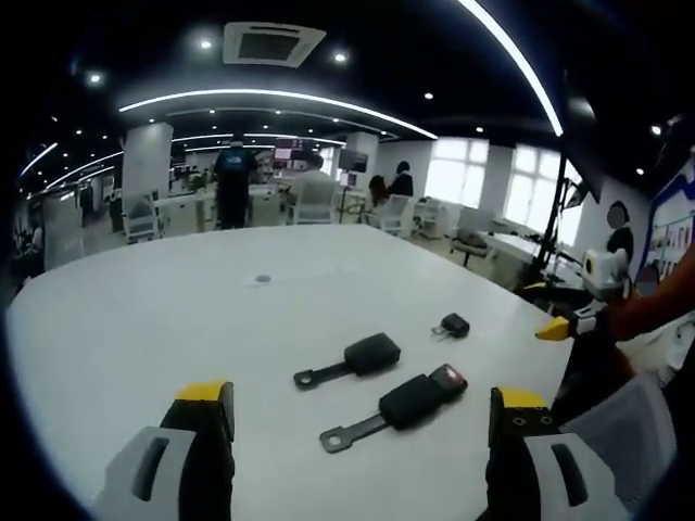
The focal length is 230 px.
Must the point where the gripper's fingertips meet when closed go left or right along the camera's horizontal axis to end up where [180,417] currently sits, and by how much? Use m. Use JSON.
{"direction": "left", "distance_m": 0.071}

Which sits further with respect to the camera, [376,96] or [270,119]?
[270,119]

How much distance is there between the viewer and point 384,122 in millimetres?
4779

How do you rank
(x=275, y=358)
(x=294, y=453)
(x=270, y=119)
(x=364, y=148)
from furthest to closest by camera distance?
(x=364, y=148), (x=270, y=119), (x=275, y=358), (x=294, y=453)

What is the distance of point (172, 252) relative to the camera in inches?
23.66

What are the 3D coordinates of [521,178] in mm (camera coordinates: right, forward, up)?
(3401, 3508, 2120)

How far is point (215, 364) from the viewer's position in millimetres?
273

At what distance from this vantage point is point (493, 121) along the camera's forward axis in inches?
116.06

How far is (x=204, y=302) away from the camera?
0.400 meters

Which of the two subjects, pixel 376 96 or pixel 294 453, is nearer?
pixel 294 453

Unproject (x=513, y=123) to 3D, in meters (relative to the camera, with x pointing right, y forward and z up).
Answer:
(2.781, 2.657, 2.814)

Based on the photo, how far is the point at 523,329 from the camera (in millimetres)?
464

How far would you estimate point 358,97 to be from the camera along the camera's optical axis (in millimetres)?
3601

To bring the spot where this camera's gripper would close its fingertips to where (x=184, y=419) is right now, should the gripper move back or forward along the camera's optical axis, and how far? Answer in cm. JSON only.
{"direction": "back", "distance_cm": 5.8}

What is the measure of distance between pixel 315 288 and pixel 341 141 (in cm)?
662.7

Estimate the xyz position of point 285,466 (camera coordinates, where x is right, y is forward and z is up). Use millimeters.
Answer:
(-72, 169, -186)

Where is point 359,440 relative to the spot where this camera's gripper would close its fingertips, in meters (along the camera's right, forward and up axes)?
(0.000, 0.098, -0.118)

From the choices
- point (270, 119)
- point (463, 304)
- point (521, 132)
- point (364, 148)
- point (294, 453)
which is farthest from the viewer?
point (364, 148)

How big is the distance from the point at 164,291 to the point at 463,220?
4.994m

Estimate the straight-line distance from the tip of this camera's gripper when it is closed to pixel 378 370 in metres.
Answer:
0.220

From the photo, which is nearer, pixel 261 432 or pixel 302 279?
pixel 261 432

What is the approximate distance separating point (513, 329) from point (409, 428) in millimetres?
396

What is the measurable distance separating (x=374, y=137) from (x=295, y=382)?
7083mm

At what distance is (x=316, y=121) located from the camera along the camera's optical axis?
503.7 cm

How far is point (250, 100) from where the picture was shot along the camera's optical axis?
3.284 meters

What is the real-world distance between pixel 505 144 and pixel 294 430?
5.592m

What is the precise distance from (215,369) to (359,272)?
0.459m
